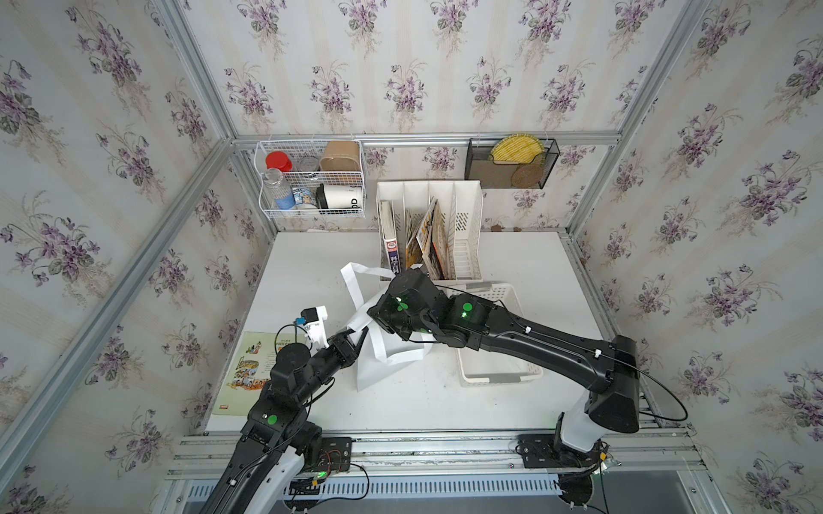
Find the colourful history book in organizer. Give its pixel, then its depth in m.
(438, 256), 0.946 m
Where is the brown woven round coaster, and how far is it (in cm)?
(523, 176), 98.7 cm
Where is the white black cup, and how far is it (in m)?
(328, 196), 0.938 m
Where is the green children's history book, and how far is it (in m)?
(241, 383), 0.854 m
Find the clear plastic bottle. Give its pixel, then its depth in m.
(279, 192), 0.928 m
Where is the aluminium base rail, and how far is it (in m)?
(491, 465), 0.738 m
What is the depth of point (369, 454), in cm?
75.9
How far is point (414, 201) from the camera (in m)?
1.026
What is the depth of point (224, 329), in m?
0.954
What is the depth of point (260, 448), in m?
0.503
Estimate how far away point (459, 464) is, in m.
0.739
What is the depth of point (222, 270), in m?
0.948
